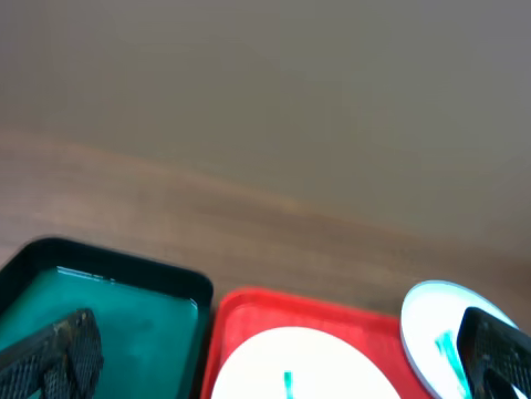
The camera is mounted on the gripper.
(1) Q: in the gripper frame, how should the end effector translate to align with the white plate located at (330,369)?
(A) left: 2.0in, up: 9.6in (B) right: 2.0in, down: 9.6in (C) right: 2.0in, up: 9.6in (D) left: 2.0in, down: 9.6in
Solution: B
(2) How distant is the red tray located at (256,309) from the gripper fingertips?
(A) 8.1in (B) 12.9in (C) 20.4in
Solution: B
(3) remaining gripper advance to the white plate located at (330,369)?
(A) 7.1in (B) 1.6in (C) 3.4in (D) 0.8in
Solution: A
